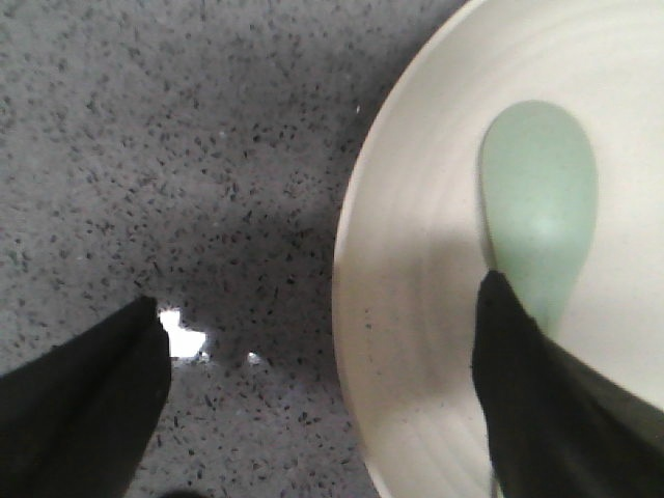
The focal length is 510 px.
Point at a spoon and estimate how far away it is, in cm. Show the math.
Pixel: (540, 198)
Edges: (482, 217), (596, 217)
Size in the image = 596 − 482 = 114 px
Physical size ≈ 3.6 cm
Depth = focal length × physical size / size in the image = 510 × 3.6 / 114 = 16.1 cm
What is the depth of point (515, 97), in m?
0.170
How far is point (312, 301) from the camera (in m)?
0.171
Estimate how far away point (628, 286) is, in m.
0.173
